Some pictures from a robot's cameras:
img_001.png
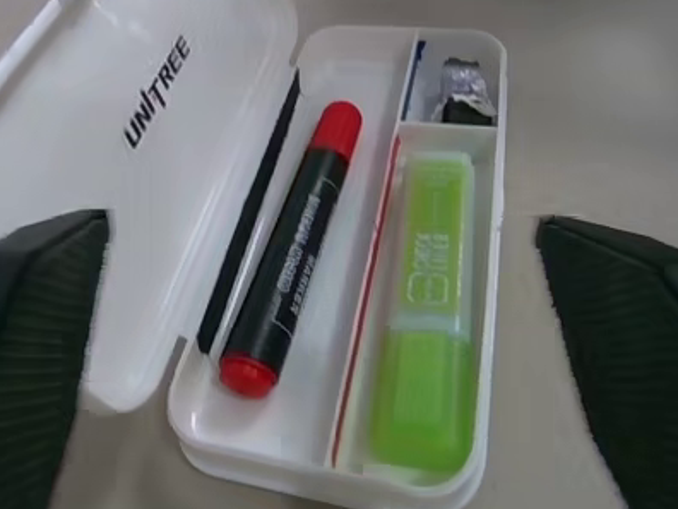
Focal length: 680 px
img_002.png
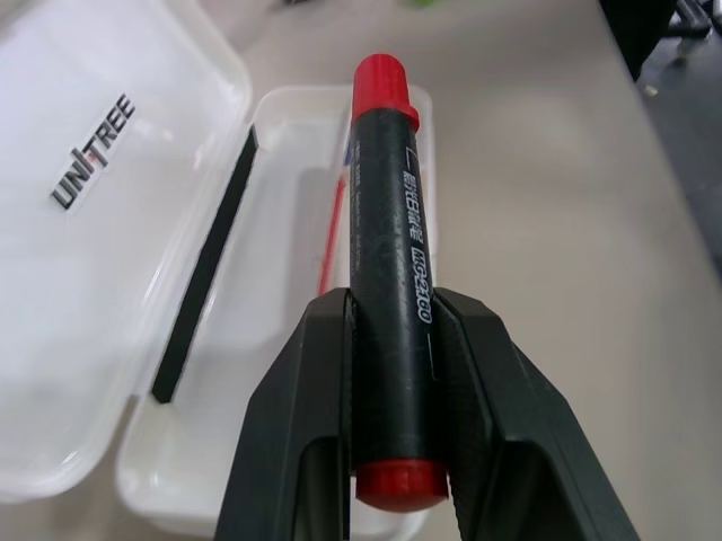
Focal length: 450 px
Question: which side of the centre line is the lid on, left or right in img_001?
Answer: left

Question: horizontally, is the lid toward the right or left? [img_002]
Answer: left

